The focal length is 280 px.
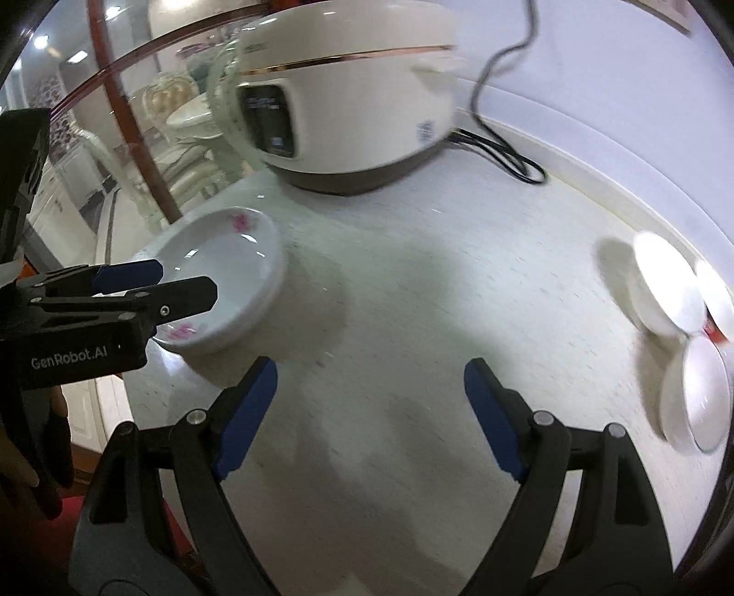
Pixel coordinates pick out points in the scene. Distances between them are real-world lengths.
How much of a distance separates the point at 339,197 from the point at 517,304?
22.3 centimetres

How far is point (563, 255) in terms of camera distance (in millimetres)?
232

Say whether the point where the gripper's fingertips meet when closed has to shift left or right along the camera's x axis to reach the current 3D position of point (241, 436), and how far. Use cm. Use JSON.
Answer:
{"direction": "left", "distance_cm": 4.2}

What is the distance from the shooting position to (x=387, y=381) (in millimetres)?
187

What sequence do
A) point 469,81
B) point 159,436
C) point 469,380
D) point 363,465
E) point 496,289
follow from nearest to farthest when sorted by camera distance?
point 159,436
point 469,380
point 363,465
point 496,289
point 469,81

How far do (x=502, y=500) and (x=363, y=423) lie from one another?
4.28 inches

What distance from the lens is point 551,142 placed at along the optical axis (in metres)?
0.28

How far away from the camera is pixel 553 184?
11.69 inches

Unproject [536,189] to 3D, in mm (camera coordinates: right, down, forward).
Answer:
(215, -135, 297)

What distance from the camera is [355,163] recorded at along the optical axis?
0.26 metres

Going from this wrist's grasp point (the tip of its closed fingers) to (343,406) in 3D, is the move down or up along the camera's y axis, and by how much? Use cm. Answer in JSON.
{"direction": "down", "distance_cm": 3.8}

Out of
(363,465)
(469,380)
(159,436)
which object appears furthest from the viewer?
(363,465)

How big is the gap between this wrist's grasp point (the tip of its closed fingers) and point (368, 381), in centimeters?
6.3

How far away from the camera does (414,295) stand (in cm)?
22.7

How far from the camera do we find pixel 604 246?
0.749 ft

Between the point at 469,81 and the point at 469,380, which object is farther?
the point at 469,81

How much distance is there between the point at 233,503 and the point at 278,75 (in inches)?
13.76

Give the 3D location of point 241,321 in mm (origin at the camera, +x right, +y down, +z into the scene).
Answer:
(-91, 19, 187)

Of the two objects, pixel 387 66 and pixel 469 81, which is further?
pixel 469 81

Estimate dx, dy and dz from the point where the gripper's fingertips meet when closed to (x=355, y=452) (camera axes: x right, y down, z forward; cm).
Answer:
(-0.9, 6.3, 3.1)

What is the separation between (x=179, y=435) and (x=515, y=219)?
0.32m

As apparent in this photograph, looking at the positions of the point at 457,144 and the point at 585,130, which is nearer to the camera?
the point at 585,130

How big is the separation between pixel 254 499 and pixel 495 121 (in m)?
0.52

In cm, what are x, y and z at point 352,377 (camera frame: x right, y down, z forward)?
(-1.1, 5.7, 19.0)

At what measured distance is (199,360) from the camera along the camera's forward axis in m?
0.20

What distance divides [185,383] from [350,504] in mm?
160

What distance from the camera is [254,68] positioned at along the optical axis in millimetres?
200
